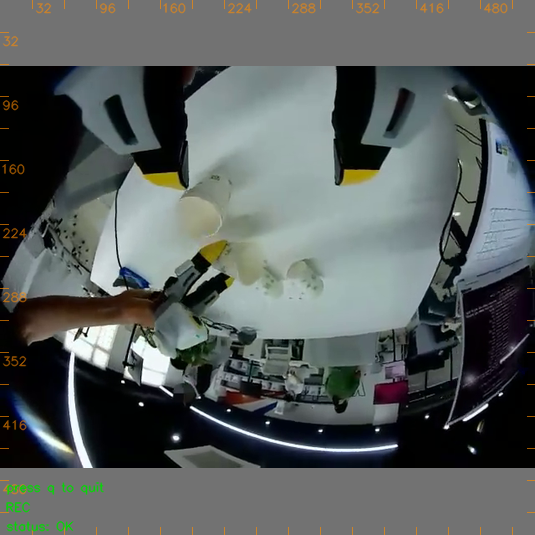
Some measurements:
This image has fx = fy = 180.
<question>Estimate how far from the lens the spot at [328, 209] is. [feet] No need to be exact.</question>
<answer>1ft.</answer>
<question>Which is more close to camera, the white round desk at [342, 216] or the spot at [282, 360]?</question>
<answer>The white round desk at [342, 216].</answer>
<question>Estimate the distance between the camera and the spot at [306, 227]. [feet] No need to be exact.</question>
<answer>1ft.</answer>
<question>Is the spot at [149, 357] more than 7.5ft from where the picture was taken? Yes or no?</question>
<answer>Yes.</answer>
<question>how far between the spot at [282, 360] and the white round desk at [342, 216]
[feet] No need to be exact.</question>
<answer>10ft.</answer>
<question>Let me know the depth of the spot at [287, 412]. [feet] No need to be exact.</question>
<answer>12ft.</answer>
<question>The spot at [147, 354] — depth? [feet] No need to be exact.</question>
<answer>14ft.</answer>
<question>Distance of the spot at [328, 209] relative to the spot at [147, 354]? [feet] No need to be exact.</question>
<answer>20ft.</answer>
